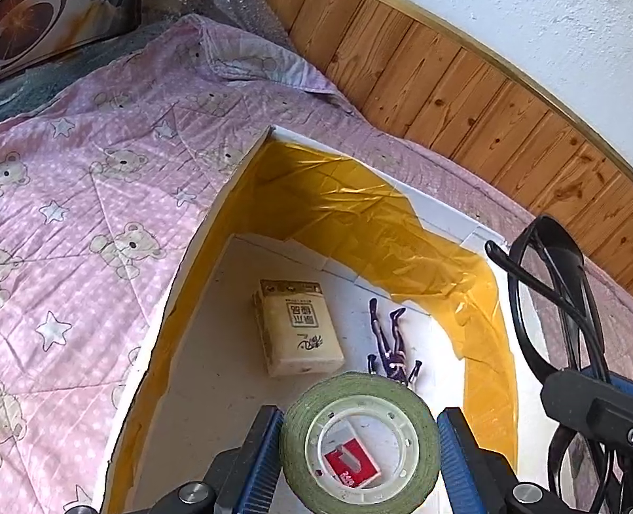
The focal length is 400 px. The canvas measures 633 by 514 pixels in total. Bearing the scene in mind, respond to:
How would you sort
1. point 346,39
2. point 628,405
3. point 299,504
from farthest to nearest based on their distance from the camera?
point 346,39
point 299,504
point 628,405

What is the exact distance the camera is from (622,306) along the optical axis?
68.1 cm

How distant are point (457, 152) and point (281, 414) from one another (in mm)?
673

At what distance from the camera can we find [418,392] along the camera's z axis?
1.063ft

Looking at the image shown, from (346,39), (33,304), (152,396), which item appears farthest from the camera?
(346,39)

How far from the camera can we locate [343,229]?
34.8 centimetres

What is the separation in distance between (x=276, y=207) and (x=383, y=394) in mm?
247

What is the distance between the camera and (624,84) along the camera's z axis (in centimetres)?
50.0

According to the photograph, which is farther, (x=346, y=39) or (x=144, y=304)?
(x=346, y=39)

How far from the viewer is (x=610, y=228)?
2.131 ft

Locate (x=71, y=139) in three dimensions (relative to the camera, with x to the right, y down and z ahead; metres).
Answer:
(-0.265, -0.135, 0.366)

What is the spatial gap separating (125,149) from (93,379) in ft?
0.873

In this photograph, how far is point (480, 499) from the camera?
68 mm

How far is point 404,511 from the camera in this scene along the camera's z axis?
98mm

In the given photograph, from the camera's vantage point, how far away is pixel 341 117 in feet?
2.149

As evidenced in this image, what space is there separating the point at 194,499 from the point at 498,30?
2.337 ft

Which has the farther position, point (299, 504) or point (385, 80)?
point (385, 80)

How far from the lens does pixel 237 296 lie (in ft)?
1.055

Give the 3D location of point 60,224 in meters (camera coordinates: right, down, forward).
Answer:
(-0.225, -0.036, 0.302)

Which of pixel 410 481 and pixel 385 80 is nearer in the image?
pixel 410 481

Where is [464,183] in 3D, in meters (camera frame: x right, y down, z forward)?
(0.261, -0.137, 0.683)

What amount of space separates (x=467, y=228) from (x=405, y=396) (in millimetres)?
241

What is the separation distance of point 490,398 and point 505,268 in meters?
0.183
